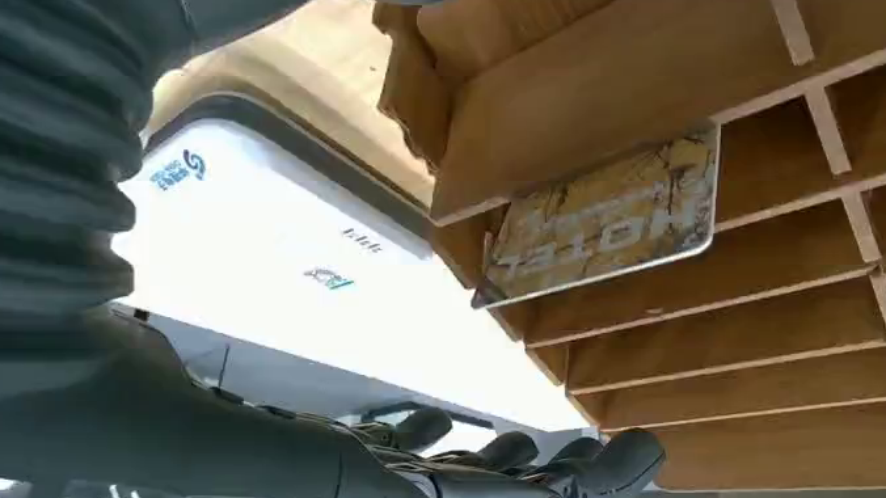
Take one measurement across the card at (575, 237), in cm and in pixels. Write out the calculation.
Actual size ≈ 5.3 cm
Opposite edges: (483, 273), (716, 184)
Size in the image = √((716 − 483)² + (273 − 184)²) = 249 px
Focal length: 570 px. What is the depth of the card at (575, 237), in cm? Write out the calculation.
Depth = focal length × actual size ÷ size in the image = 570 × 5.3 ÷ 249 = 12.1 cm
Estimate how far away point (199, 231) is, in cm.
27.9
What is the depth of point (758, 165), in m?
0.13
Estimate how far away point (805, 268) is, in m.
0.14
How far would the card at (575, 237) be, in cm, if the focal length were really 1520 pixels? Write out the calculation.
Depth = focal length × actual size ÷ size in the image = 1520 × 5.3 ÷ 249 = 32.4 cm
